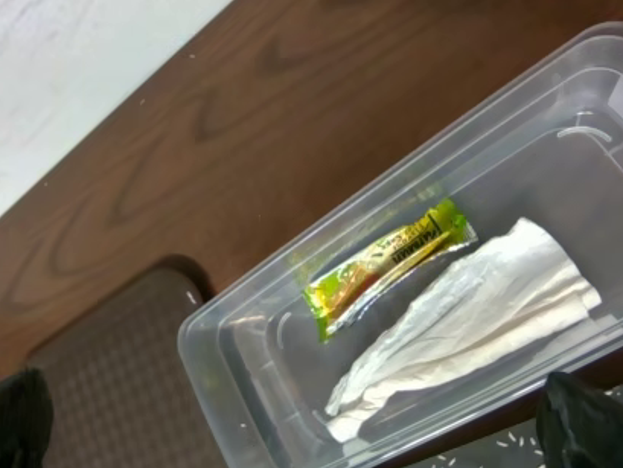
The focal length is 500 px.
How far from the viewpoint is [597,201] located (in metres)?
0.318

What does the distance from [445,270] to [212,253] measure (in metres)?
0.214

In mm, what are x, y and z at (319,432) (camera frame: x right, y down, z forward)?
(6, 155, 386)

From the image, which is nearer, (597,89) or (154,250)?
(597,89)

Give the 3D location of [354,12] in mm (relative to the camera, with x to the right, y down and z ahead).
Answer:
(35, -183, 409)

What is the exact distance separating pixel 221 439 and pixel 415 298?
6.31 inches

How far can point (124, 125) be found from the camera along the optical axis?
511 mm

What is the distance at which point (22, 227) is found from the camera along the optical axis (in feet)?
1.873

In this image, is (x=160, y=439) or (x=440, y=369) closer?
(x=440, y=369)

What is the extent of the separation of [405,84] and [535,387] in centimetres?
23.3

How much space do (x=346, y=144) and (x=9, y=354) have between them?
467 mm

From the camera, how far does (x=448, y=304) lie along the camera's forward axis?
1.088 ft

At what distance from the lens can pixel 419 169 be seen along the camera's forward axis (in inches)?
11.55

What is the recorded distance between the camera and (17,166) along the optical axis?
0.528m

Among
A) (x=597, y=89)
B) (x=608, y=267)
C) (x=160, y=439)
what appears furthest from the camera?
(x=160, y=439)

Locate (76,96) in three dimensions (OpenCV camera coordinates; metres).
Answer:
(-0.234, -0.137, 0.480)

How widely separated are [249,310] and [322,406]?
94 mm

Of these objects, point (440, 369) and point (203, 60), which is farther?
point (203, 60)

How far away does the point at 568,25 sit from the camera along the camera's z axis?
34.1 centimetres

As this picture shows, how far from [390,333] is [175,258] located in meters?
0.229

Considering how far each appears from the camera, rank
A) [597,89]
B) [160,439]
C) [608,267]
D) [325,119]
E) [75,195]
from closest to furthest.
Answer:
[597,89] < [608,267] < [325,119] < [160,439] < [75,195]

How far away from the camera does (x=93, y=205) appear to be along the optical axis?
0.522 metres

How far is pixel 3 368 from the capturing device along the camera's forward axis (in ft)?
1.850
